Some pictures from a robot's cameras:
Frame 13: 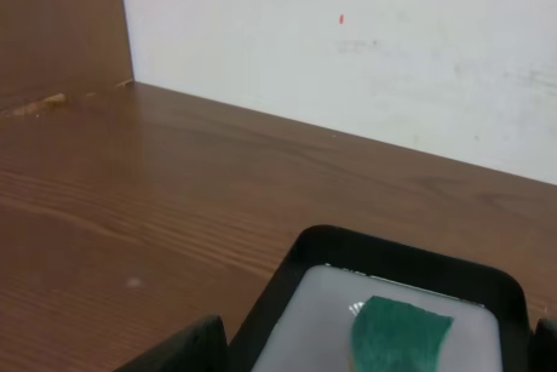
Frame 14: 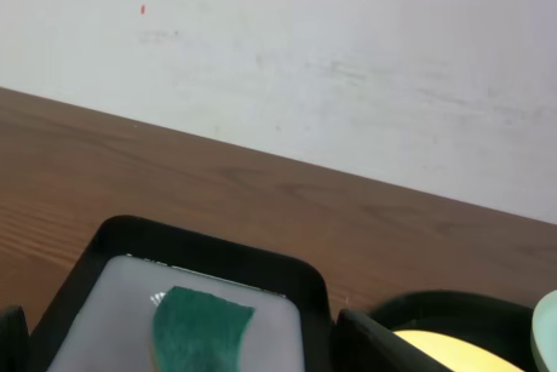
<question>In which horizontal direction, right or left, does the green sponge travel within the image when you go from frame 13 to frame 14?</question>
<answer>Left</answer>
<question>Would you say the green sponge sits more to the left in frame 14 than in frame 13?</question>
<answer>Yes</answer>
